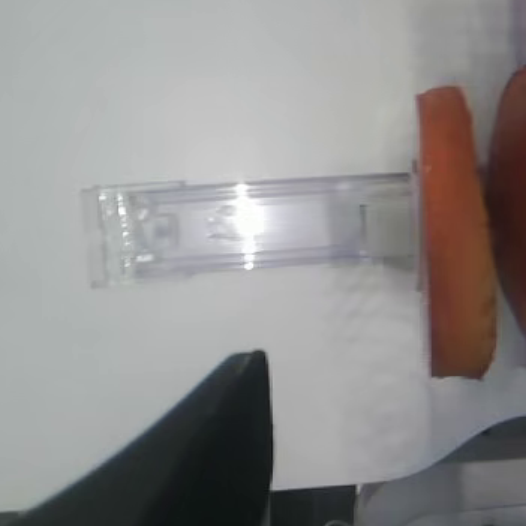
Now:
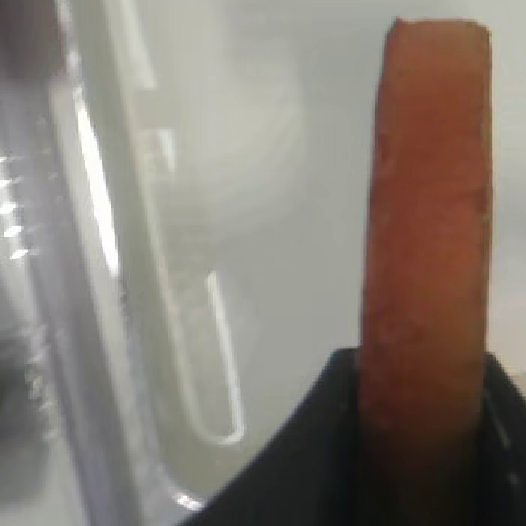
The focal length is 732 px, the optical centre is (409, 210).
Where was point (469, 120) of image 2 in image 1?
moved
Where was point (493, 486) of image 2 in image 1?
on the gripper
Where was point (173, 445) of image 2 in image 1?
out of view
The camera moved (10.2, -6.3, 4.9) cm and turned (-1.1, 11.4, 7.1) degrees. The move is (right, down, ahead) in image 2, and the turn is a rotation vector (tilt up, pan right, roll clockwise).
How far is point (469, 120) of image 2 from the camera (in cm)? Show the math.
Same point in image 1: it moved, so can't triangulate
Depth: about 9.3 cm
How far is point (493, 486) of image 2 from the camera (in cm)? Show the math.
Same point in image 1: it moves with the camera, so can't triangulate
Depth: about 8.2 cm
